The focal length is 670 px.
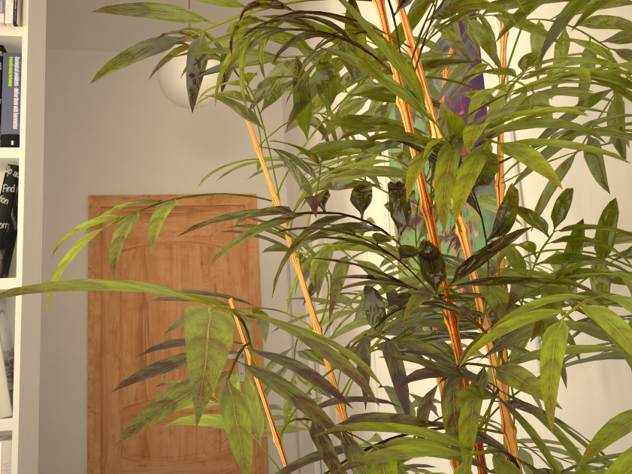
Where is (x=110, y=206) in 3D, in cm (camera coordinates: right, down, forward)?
(-114, -17, 372)

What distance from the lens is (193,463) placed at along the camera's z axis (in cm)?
358

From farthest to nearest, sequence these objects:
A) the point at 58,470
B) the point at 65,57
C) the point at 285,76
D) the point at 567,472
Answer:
the point at 65,57, the point at 58,470, the point at 285,76, the point at 567,472

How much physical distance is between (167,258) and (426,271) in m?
3.35

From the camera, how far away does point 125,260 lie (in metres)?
3.72

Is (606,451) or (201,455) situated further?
(201,455)

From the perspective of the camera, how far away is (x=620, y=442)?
0.99 metres

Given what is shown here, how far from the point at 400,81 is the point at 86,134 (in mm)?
3489

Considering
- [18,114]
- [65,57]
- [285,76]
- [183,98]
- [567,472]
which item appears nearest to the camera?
[567,472]

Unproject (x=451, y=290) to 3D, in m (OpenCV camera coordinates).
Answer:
(0.12, 0.05, 0.59)

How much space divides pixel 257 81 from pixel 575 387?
3.26m

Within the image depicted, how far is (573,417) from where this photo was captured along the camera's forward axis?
1107 millimetres

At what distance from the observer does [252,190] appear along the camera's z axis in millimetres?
3907

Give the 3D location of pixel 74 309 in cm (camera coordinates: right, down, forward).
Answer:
(-129, 39, 360)

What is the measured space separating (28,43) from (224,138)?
206cm

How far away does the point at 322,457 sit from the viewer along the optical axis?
1.52 ft

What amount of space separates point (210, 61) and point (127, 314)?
1603 mm

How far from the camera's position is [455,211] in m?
0.42

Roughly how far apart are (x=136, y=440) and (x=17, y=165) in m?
2.14

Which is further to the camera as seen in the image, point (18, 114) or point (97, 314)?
point (97, 314)

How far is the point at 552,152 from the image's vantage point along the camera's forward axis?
65cm

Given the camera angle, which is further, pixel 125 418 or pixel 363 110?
pixel 125 418

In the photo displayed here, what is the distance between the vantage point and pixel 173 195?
3799 mm
